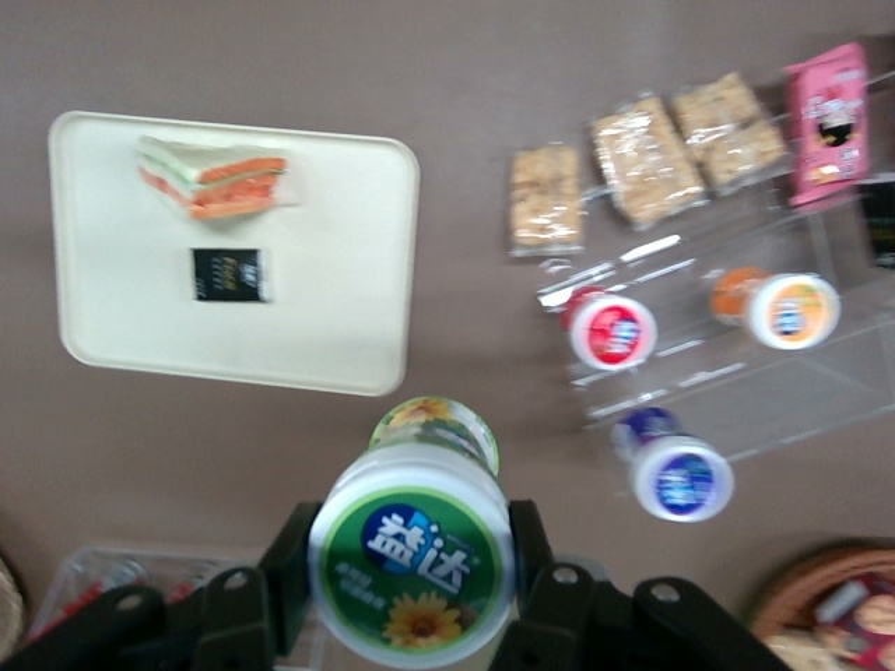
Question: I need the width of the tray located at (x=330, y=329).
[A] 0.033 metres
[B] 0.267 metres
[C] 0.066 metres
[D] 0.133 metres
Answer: B

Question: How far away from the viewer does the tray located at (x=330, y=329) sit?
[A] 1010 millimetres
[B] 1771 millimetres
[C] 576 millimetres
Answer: C

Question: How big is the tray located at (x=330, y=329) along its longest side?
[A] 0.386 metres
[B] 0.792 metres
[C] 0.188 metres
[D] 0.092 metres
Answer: A

